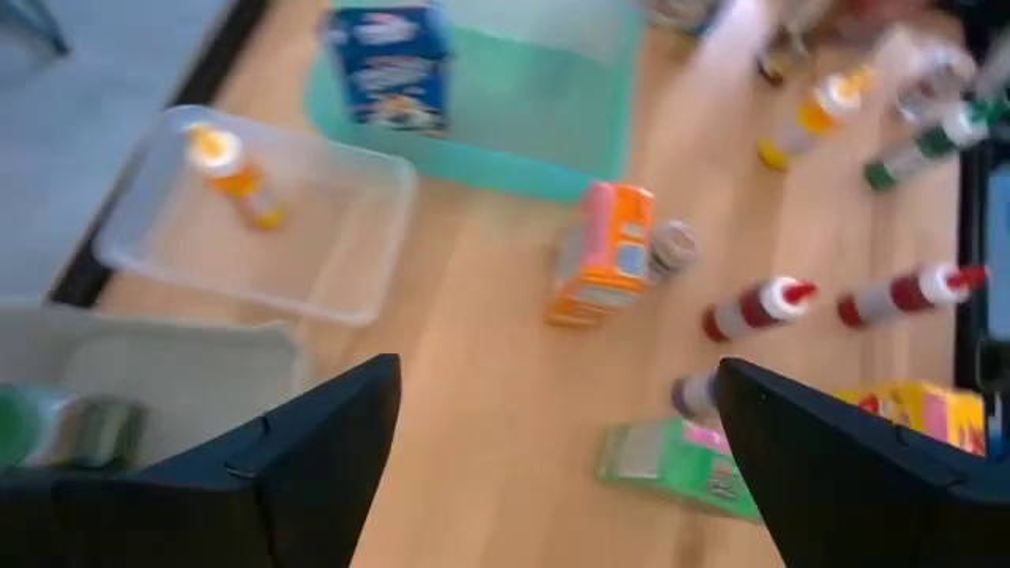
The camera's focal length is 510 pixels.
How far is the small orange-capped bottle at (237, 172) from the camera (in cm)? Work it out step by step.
Actual span ≈ 3.0 cm
Edges: (217, 189), (252, 162)
Apparent span = sqrt((252 - 217)^2 + (189 - 162)^2) = 44 px
Distance = focal length * actual span / apparent span = 510 * 3.0 / 44 = 34.8 cm
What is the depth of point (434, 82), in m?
0.382
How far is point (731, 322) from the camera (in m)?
0.406
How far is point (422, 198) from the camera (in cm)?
44.3
